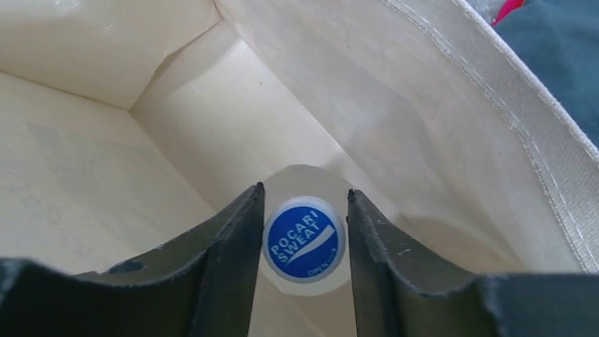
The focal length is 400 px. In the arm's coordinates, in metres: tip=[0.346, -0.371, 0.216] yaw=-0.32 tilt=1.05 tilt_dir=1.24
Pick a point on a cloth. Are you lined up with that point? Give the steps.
Cloth: pixel (579, 26)
Where the gripper would land, going straight down: (305, 196)
Gap right in the picture ≈ 0.208 m
Gap up in the picture ≈ 0.142 m
Picture right, in the arm's axes = (cos(yaw), sin(yaw)) = (cos(-0.32), sin(-0.32)) = (0.949, -0.315)
Picture up, in the arm's axes = (-sin(yaw), cos(yaw)) = (0.315, 0.949)
Move = gap right × picture right + gap up × picture up = 0.208 × (0.949, -0.315) + 0.142 × (0.315, 0.949) = (0.242, 0.069) m
Goal = tip + move = (0.346, -0.371) + (0.242, 0.069) = (0.588, -0.302) m
Length of the move = √(0.242² + 0.069²) = 0.252 m
Lined up (within 0.02 m)? 0.252 ≥ 0.02, so no
